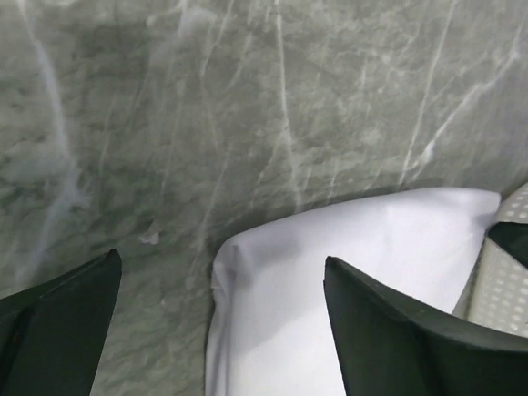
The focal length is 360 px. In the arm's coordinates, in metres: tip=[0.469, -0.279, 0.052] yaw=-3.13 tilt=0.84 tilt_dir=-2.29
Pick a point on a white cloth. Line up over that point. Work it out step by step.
White cloth: pixel (274, 378)
Where the gripper would land: (182, 240)
Offset right in the image ≈ 0.038 m
Offset up in the image ≈ -0.080 m
Image right, in the arm's axes = (cos(yaw), sin(yaw)) = (cos(-3.13), sin(-3.13)) = (-1.000, -0.012)
Image up, in the arm's axes = (-sin(yaw), cos(yaw)) = (0.012, -1.000)
Move = offset right × image right + offset up × image up = 0.038 × (-1.000, -0.012) + (-0.080) × (0.012, -1.000) = (-0.039, 0.080) m
New position = tip + move = (0.469, -0.279) + (-0.039, 0.080) = (0.430, -0.199) m
Distance to move = √((-0.039)² + 0.080²) = 0.089 m
Lined up before the move (within 0.02 m)? 0.089 ≥ 0.02, so no
